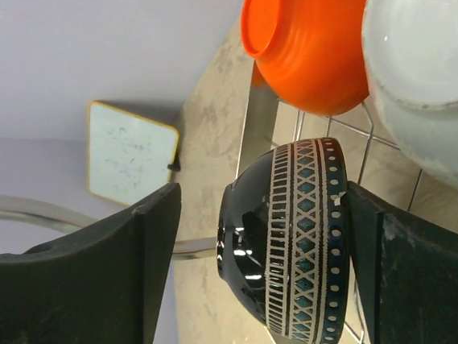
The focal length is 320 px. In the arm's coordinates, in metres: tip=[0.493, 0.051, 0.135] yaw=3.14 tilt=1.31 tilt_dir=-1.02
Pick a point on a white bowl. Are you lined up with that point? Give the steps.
White bowl: at (439, 19)
Spot straight below the gripper: (260, 188)
Offset right in the picture: about 0.088 m
Offset up in the picture: about 0.043 m
Picture right, in the arm's axes = (cos(yaw), sin(yaw)) = (cos(3.14), sin(3.14)) = (-1.000, 0.002)
Picture up, in the arm's axes = (-sin(yaw), cos(yaw)) = (-0.002, -1.000)
Move = offset right * picture right + offset up * picture up = 0.088 * (-1.000, 0.002) + 0.043 * (-0.002, -1.000) = (-0.088, -0.043) m
Target = tip + move = (0.493, 0.051) + (-0.088, -0.043) = (0.405, 0.008) m
Distance to move = sqrt((-0.088)^2 + (-0.043)^2) = 0.098 m
Lined up (within 0.02 m)? 0.098 >= 0.02, so no
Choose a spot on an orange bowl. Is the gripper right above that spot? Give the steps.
Orange bowl: at (304, 3)
Spot straight below the gripper: (260, 188)
Offset right in the picture: about 0.007 m
Offset up in the picture: about 0.093 m
Picture right, in the arm's axes = (cos(yaw), sin(yaw)) = (cos(3.14), sin(3.14)) = (-1.000, 0.002)
Picture up, in the arm's axes = (-sin(yaw), cos(yaw)) = (-0.002, -1.000)
Move = offset right * picture right + offset up * picture up = 0.007 * (-1.000, 0.002) + 0.093 * (-0.002, -1.000) = (-0.007, -0.093) m
Target = tip + move = (0.493, 0.051) + (-0.007, -0.093) = (0.486, -0.042) m
Distance to move = sqrt((-0.007)^2 + (-0.093)^2) = 0.093 m
Lined up (within 0.02 m)? 0.093 >= 0.02, so no
